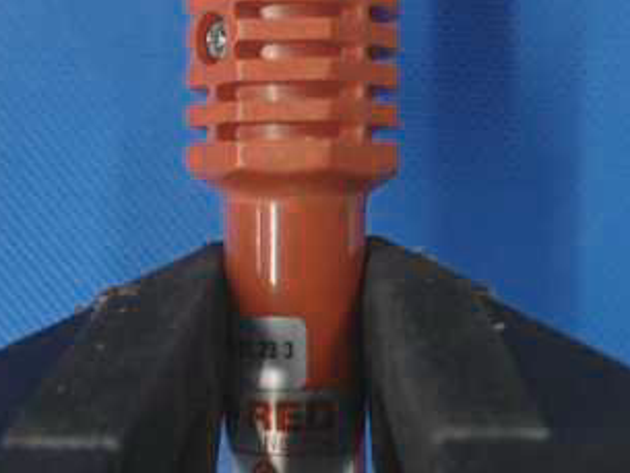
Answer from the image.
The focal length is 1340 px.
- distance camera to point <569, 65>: 19.9 centimeters
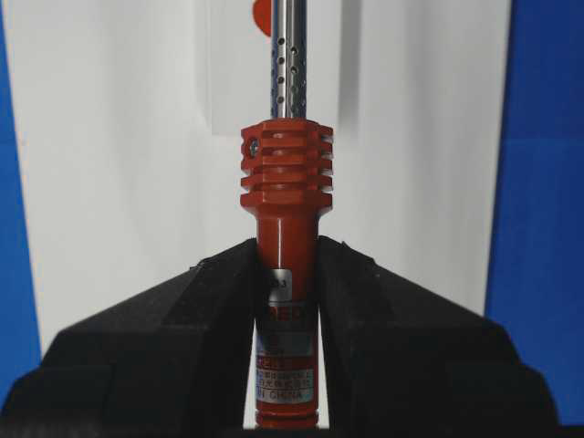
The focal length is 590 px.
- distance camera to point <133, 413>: 6.8 centimeters
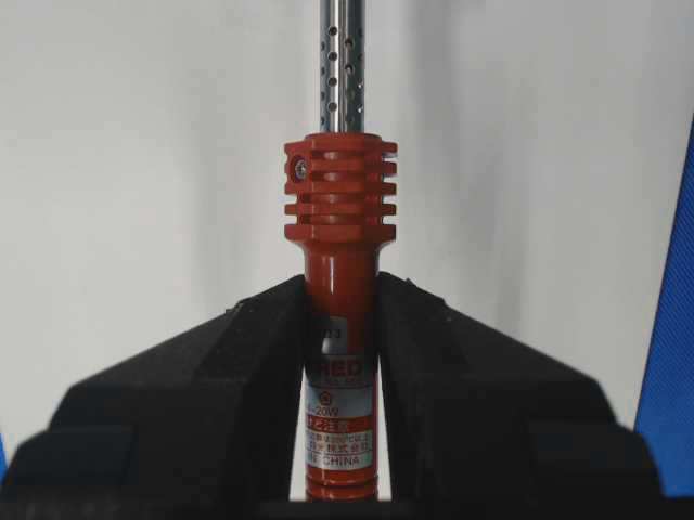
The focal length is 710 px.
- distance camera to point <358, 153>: 14.6 centimeters
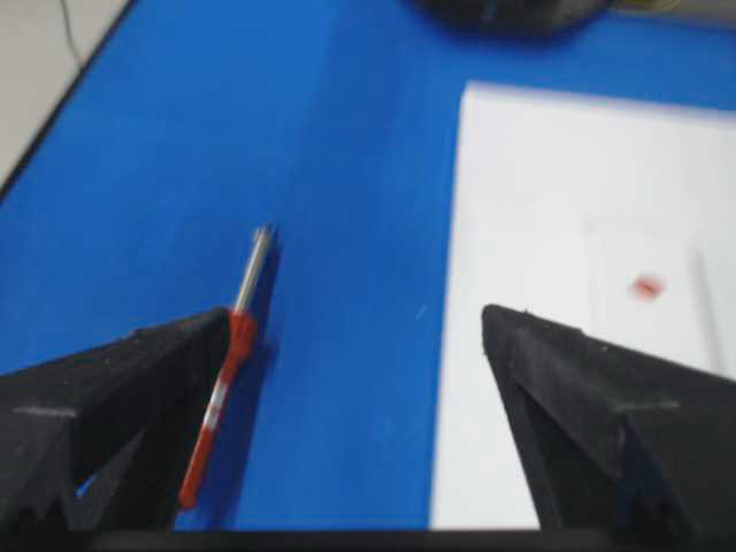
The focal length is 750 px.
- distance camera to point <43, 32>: 44.3 centimeters
